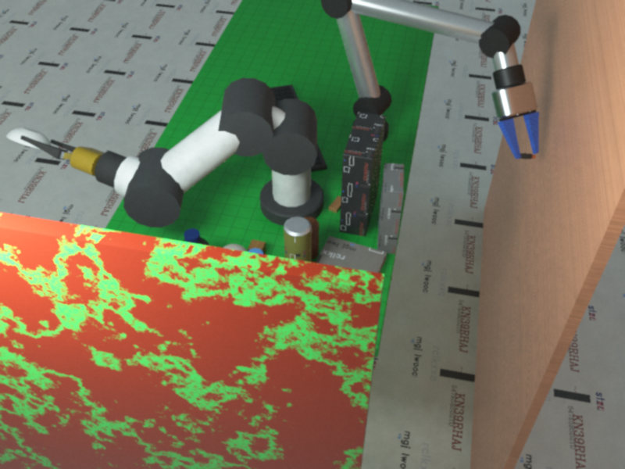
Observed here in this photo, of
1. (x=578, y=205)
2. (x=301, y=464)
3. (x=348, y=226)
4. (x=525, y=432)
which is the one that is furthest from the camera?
(x=348, y=226)

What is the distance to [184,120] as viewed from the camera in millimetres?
1798

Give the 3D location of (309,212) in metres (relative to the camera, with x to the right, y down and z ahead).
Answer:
(-0.006, -0.048, 1.511)

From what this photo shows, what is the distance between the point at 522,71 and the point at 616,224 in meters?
0.639

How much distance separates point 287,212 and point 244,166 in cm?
22.8

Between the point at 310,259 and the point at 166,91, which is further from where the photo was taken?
the point at 166,91

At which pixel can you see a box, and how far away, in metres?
[391,207], 1.377 metres

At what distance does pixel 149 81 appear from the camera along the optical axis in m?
3.444

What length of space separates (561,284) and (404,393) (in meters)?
1.086

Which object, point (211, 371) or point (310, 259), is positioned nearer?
point (211, 371)

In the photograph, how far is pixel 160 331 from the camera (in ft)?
2.479

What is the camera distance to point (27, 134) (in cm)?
141.5

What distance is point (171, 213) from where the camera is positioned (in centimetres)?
134.9

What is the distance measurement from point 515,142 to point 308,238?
1.747 ft

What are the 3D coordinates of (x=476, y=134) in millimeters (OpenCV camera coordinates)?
(746, -456, 3159)

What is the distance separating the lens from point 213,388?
0.818 m

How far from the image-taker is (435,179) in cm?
293.5

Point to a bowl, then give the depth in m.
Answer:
[27, 134], 1.415 m

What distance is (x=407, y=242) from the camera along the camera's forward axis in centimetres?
267.2
